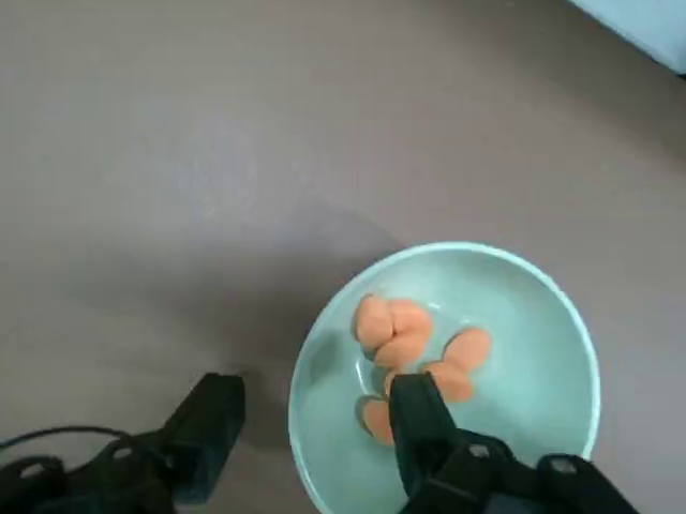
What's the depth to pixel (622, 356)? 0.226 m
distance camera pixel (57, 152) 0.183 m
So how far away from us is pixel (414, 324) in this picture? 0.201 m
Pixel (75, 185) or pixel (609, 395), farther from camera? Pixel (609, 395)
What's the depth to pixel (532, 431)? 0.184 m
